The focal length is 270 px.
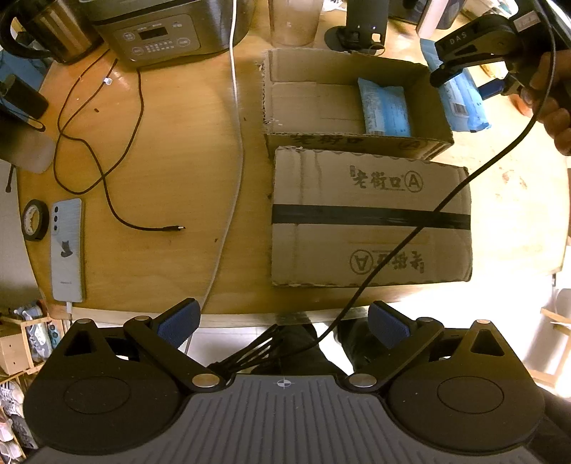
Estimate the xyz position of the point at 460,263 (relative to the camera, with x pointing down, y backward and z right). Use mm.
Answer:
(24, -242, 192)

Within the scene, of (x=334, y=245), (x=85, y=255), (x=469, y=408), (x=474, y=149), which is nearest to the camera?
(x=469, y=408)

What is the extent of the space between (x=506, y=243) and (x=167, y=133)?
0.566m

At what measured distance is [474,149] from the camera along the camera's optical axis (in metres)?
0.344

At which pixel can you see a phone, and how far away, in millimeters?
(68, 250), 302 millimeters

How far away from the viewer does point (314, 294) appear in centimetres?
31.9

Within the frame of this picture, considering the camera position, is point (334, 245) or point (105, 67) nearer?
point (334, 245)

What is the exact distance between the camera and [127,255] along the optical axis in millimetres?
315

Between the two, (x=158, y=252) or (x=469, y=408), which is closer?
(x=469, y=408)

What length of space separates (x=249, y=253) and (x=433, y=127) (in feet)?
0.969

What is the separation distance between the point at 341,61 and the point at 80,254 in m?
0.452

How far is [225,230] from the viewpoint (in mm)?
321

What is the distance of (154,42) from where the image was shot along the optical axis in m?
0.250

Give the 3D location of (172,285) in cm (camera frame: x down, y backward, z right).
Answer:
(5.6, -31.4, -13.9)

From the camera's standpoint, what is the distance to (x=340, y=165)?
243 mm

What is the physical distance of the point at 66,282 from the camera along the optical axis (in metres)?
0.299

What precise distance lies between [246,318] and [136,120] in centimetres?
32.9

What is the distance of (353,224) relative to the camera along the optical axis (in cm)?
24.0
